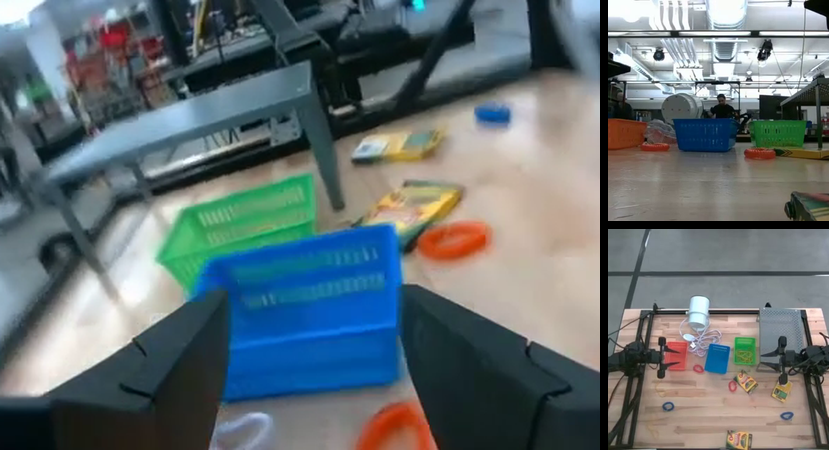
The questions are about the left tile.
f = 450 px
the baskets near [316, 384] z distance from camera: 0.283 m
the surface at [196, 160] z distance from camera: 0.794 m
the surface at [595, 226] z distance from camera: 0.355 m
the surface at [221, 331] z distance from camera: 0.091 m
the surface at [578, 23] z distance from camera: 0.647 m
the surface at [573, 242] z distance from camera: 0.346 m
